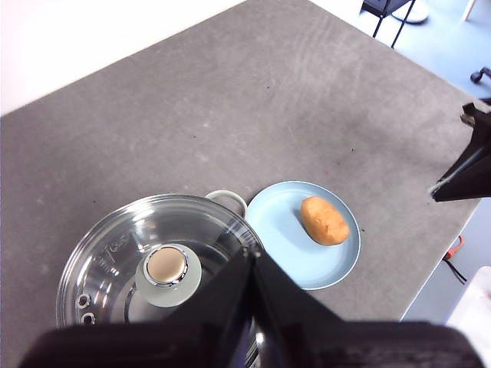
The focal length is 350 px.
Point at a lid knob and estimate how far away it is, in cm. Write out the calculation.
Position in the image: (167, 268)
Endpoints: (153, 304), (183, 246)
Apparent size = √((183 - 153)² + (304 - 246)²) = 65 px
Real size ≈ 6.8 cm
Depth = focal length · real size / apparent size = 350 · 6.8 / 65 = 36.6 cm
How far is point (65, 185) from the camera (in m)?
0.625
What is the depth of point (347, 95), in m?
0.826
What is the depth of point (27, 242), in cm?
56.3
